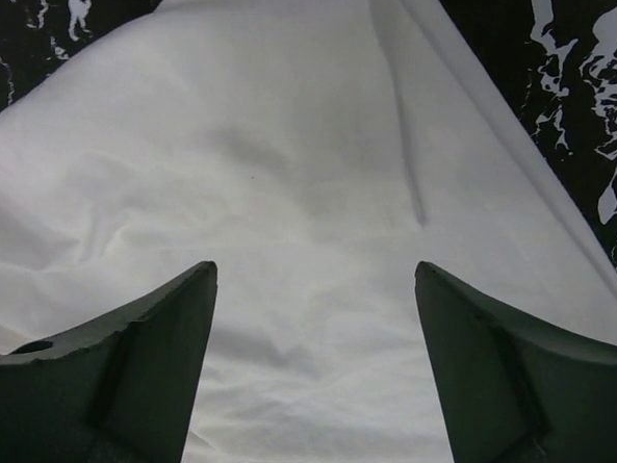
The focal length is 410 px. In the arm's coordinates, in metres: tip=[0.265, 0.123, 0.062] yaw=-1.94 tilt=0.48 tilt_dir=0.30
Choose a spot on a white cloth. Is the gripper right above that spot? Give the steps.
White cloth: at (277, 127)
Where the gripper would land: (349, 209)
Error right in the image ≈ -0.033 m
Error up in the image ≈ 0.038 m
Image right, in the arm's axes = (cos(yaw), sin(yaw)) = (cos(-1.94), sin(-1.94)) = (-0.361, -0.933)
Image up, in the arm's axes = (-sin(yaw), cos(yaw)) = (0.933, -0.361)
Move = error right × image right + error up × image up = -0.033 × (-0.361, -0.933) + 0.038 × (0.933, -0.361) = (0.047, 0.017) m
New position = tip + move = (0.265, 0.123) + (0.047, 0.017) = (0.312, 0.140) m
Length of the move = √(0.047² + 0.017²) = 0.050 m
Lined up (within 0.02 m)? 0.050 ≥ 0.02, so no
